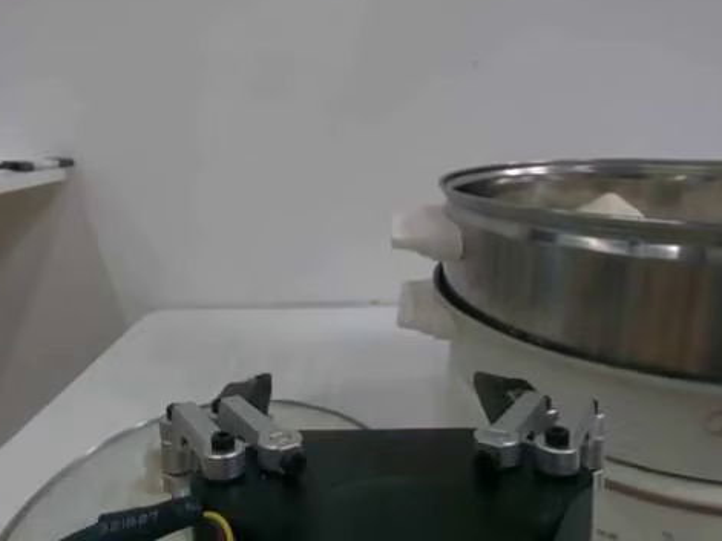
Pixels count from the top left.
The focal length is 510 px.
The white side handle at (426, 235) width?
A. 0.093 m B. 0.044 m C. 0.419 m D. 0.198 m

B

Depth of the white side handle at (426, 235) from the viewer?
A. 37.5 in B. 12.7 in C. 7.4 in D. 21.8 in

B

